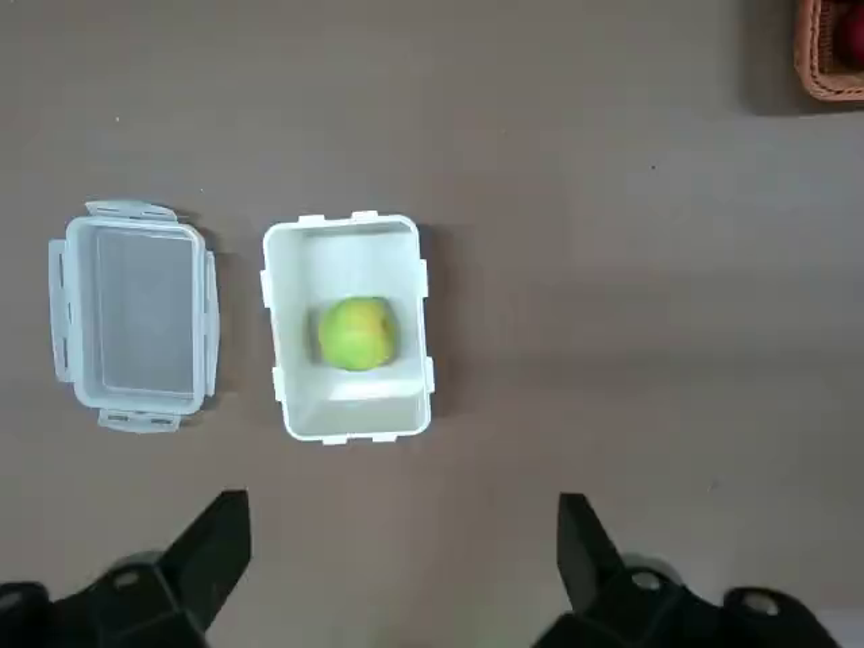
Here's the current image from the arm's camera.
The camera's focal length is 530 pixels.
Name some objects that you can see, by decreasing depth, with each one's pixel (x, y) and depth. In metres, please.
- white plastic container: [135, 332], 0.624 m
- white plastic container: [312, 262], 0.606 m
- green apple: [355, 334], 0.558 m
- brown wicker basket: [821, 73], 0.537 m

